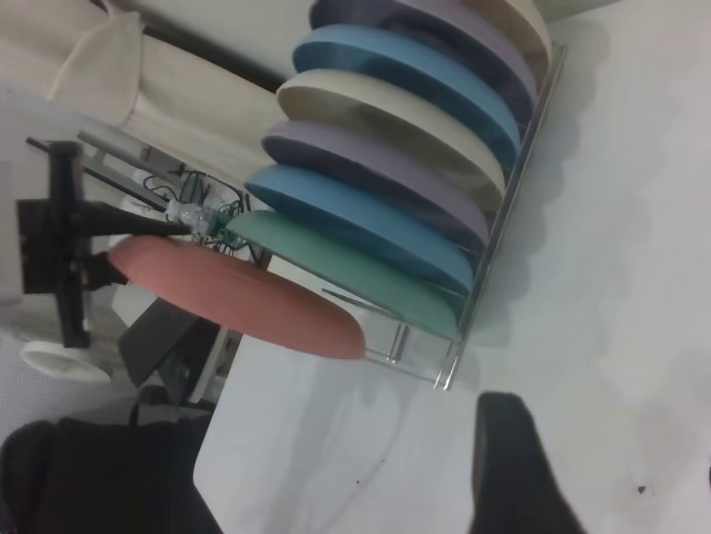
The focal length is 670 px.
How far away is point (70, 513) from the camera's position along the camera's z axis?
179.7 cm

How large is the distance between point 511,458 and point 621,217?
0.372m

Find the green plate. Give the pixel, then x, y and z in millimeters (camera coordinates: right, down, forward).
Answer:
(356, 273), at (4, 0, 389)

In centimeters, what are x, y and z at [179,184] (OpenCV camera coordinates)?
(-55.2, -28.8, 220.1)

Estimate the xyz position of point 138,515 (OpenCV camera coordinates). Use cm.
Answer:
(-56.2, 64.7, 181.5)

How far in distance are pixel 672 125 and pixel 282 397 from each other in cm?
49.5

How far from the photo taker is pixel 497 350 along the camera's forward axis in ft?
1.610

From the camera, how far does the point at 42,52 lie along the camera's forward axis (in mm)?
872

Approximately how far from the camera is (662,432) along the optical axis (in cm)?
36.4

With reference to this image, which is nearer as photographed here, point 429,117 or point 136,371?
point 429,117

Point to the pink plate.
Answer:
(239,302)

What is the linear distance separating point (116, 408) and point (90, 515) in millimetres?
716

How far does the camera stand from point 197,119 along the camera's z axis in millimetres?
967

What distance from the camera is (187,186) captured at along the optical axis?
215.6 centimetres

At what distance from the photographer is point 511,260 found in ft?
1.670

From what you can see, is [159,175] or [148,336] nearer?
[148,336]

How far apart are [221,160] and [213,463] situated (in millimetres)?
438

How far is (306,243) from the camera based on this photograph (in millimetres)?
395

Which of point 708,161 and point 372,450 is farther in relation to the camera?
point 372,450
